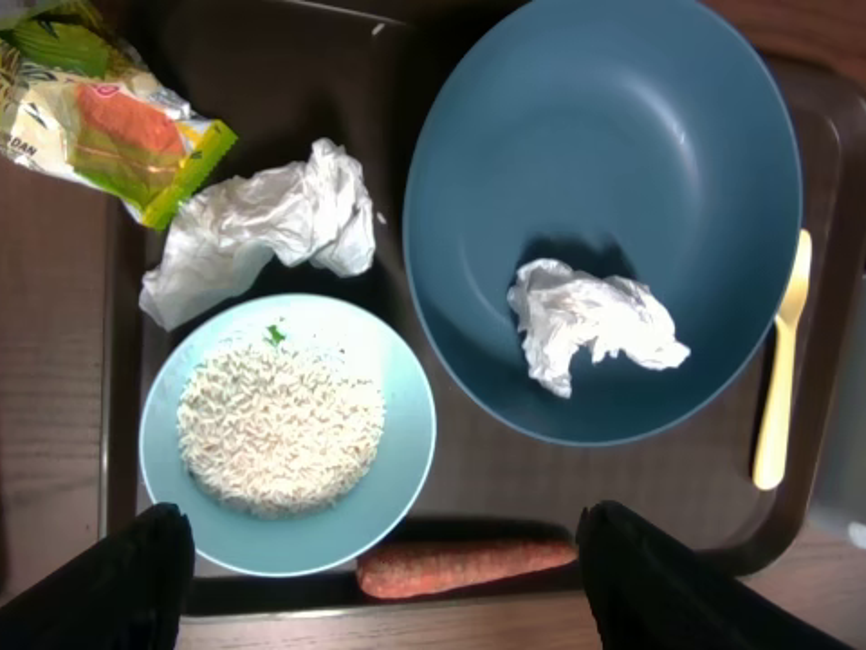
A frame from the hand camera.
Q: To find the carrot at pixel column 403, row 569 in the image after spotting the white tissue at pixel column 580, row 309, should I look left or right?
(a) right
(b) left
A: b
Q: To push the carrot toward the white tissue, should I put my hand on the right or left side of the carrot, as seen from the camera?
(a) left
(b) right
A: a
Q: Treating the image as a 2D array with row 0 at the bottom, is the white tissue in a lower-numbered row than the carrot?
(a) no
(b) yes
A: a
